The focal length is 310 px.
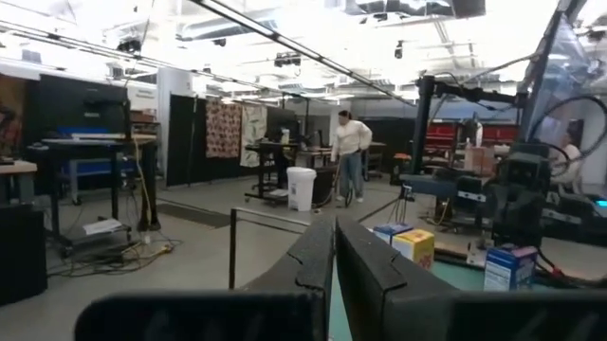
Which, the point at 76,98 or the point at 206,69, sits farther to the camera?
the point at 206,69

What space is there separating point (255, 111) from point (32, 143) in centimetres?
326.6

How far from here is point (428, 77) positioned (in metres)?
1.17

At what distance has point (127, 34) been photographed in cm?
469.5

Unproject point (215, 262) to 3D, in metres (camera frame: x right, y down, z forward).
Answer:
(-0.812, 0.802, 2.752)

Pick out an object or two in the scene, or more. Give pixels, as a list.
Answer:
- person [349,152]

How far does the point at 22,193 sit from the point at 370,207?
3732 mm

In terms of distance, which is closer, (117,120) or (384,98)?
(117,120)

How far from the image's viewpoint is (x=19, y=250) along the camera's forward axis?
2.05 metres

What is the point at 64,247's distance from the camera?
9.118ft

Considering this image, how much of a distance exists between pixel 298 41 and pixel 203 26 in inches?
58.43

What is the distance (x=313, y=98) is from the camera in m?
5.41

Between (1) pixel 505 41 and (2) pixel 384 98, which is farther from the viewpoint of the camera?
(2) pixel 384 98

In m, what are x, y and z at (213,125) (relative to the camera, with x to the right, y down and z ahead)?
(-1.637, -0.853, 5.444)

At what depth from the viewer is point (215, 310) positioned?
36 mm

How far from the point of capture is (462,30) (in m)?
4.12

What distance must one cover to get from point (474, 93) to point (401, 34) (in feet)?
13.12

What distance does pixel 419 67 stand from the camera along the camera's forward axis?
4969 millimetres
